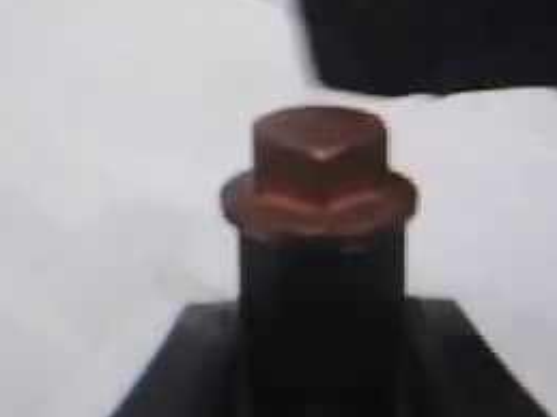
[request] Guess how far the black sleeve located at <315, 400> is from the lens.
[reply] 0.107 m
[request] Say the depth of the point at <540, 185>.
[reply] 0.658 m
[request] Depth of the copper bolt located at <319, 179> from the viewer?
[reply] 0.102 m
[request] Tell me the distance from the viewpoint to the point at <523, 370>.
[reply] 0.518 m
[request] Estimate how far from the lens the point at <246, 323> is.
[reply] 0.109 m
